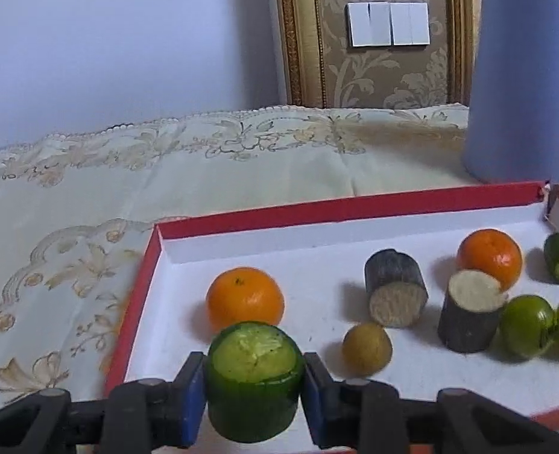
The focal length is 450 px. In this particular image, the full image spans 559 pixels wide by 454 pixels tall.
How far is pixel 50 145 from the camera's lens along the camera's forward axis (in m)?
0.626

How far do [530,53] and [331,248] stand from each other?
24.2 centimetres

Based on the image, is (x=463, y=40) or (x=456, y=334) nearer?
(x=456, y=334)

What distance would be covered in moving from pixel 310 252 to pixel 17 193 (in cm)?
38.6

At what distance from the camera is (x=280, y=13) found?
2.573ft

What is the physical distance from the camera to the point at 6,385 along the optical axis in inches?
8.99

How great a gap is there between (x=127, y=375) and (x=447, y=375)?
0.552ft

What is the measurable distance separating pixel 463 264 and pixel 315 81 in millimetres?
659

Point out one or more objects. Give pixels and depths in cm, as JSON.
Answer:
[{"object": "counter", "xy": [28, 210], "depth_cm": 44.3}, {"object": "blue electric kettle", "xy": [541, 65], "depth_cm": 31.7}, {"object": "small brownish round fruit", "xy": [367, 349], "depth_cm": 21.4}, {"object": "orange tangerine", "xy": [245, 297], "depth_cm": 23.8}, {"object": "green cucumber chunk", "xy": [254, 381], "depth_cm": 12.4}]

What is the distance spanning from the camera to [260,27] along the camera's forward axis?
875 millimetres

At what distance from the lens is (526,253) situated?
11.68 inches

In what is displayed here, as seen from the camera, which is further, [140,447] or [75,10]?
[75,10]

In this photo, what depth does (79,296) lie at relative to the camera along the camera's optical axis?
0.990 feet

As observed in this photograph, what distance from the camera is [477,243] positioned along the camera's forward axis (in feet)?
0.856

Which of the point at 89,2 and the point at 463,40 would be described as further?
the point at 463,40

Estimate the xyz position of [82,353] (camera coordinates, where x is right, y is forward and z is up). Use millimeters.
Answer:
(-122, 251, -77)

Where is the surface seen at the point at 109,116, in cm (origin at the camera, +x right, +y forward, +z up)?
(-36.4, 90.3, 24.3)

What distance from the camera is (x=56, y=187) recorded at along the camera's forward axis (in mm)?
483
